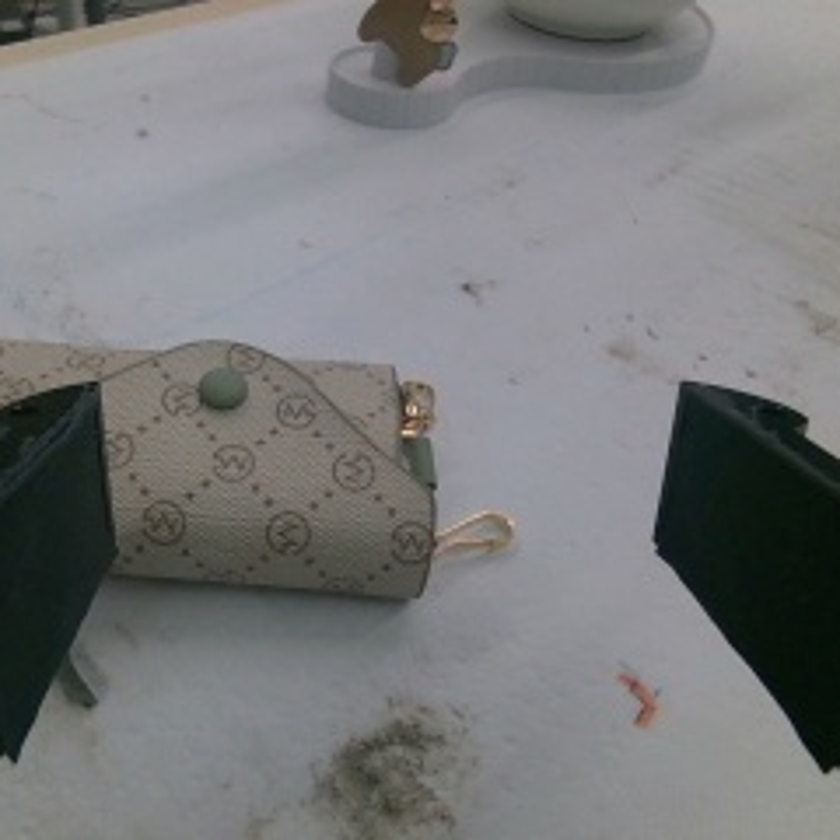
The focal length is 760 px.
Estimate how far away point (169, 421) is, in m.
0.158
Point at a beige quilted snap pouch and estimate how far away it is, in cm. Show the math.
Location: (271, 449)
Endpoints: (158, 574), (176, 347)
Size in pixels = √((176 − 158)² + (574 − 347)²) = 228 px
Physical size ≈ 4.9 cm
Depth = focal length × physical size ÷ size in pixels = 760 × 4.9 ÷ 228 = 16.3 cm
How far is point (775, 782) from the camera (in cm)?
14.4
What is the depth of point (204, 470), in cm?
15.4
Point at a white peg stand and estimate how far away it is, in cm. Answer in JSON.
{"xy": [512, 57], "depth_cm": 36.2}
